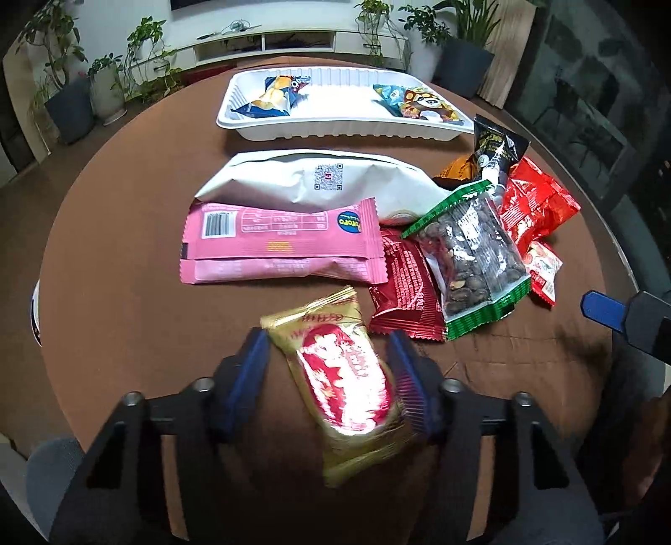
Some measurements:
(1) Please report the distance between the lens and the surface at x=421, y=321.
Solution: Approximately 13.3 cm
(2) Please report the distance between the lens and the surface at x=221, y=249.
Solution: Approximately 14.0 cm
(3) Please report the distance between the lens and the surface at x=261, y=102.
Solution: Approximately 21.3 cm
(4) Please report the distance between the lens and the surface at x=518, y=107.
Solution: Approximately 176.3 cm
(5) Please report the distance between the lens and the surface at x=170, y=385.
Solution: Approximately 11.3 cm
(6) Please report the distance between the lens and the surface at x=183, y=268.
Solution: Approximately 14.5 cm
